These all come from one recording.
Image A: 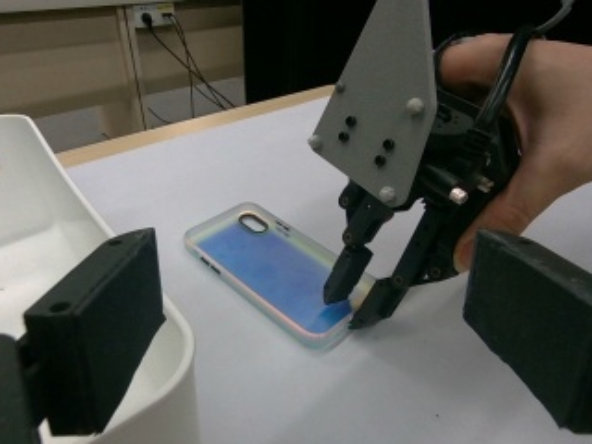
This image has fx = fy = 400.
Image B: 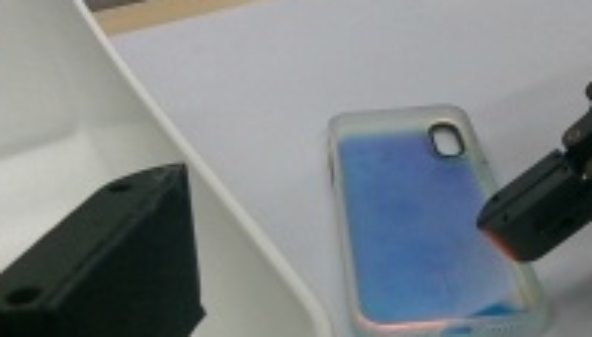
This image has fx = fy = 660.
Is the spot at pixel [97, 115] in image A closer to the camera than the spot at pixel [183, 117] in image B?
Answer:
no
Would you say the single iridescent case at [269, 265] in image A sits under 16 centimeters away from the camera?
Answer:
no
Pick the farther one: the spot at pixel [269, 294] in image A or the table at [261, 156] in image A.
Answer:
the table at [261, 156] in image A
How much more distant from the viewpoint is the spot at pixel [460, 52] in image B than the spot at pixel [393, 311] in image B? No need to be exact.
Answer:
17 centimeters
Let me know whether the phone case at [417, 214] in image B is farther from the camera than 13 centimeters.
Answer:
yes
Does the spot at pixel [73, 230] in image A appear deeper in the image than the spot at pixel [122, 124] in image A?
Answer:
no
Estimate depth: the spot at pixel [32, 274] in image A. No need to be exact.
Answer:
28 centimeters
